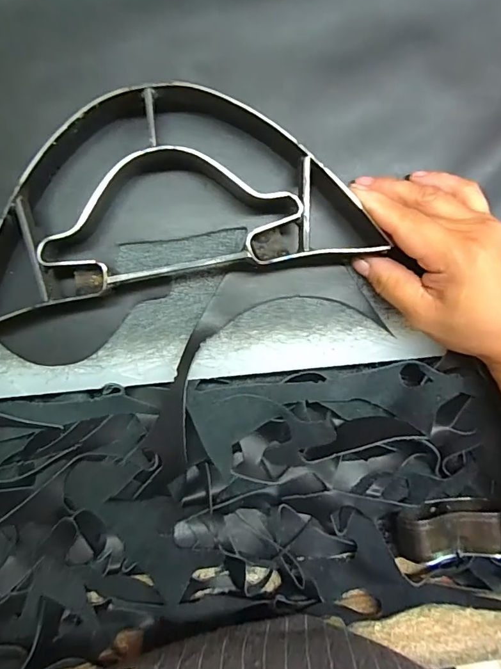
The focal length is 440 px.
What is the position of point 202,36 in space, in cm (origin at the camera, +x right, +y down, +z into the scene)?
(-3.1, -19.0, 28.3)

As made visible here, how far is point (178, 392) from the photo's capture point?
296 mm

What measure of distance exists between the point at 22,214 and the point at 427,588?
0.379 m

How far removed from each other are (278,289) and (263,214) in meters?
0.053

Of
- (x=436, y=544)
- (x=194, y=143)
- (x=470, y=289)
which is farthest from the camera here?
(x=436, y=544)

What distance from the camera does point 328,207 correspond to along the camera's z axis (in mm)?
307

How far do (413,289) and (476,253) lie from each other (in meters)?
0.042

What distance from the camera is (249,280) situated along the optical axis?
12.11 inches

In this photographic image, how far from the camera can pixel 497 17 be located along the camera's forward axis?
0.306 meters

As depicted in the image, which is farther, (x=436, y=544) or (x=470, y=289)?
(x=436, y=544)

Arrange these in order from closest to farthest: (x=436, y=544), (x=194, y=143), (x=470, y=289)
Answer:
(x=470, y=289), (x=194, y=143), (x=436, y=544)

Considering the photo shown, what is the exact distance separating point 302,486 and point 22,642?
0.231 meters

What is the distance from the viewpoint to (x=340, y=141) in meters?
0.301

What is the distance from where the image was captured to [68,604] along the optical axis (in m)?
0.319

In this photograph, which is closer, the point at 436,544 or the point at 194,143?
the point at 194,143

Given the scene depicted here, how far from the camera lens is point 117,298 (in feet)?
0.979

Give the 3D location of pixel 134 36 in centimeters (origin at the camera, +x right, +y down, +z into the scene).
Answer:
(-7.4, -18.9, 27.9)

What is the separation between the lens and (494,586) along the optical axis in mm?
329

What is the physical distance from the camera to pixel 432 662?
31.9 centimetres

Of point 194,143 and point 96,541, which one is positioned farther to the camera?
point 96,541

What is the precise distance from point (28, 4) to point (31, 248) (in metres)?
0.155

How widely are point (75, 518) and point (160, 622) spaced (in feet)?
0.336

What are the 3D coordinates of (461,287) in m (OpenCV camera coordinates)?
(0.122, -0.027, 0.260)
